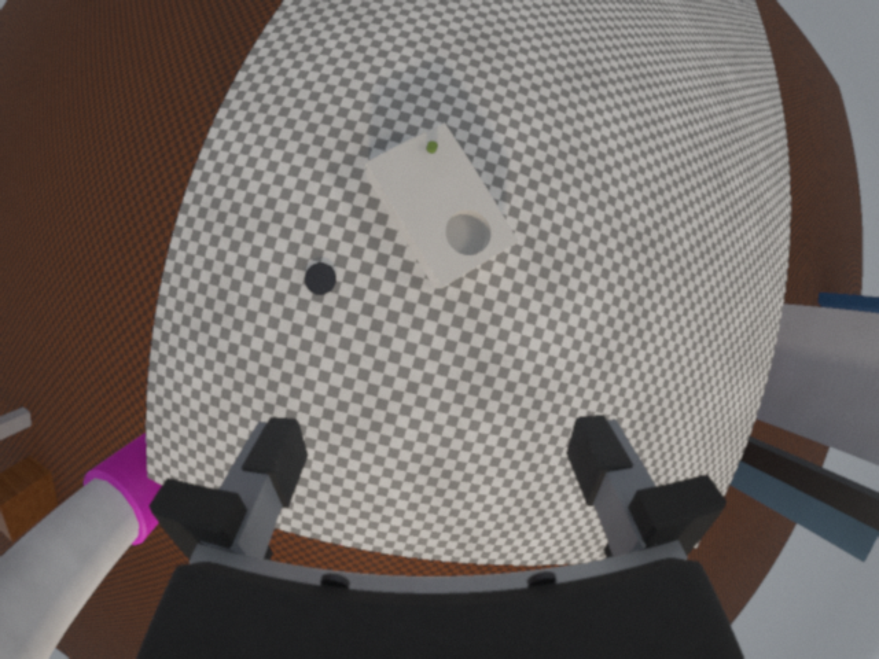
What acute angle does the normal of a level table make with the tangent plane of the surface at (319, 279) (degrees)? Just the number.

90

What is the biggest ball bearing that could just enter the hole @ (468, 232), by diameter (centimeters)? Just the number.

3.1

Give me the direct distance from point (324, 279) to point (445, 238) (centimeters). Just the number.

9.2

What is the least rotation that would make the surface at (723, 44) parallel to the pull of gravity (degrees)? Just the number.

90

